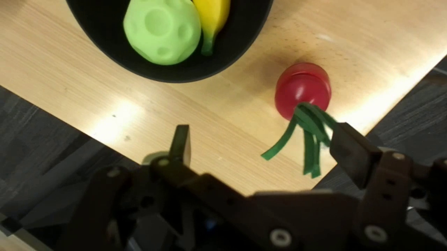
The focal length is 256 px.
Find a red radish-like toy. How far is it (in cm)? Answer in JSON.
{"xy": [303, 90], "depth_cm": 22.1}
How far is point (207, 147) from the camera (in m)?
0.319
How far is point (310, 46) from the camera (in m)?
0.253
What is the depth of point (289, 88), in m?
0.225
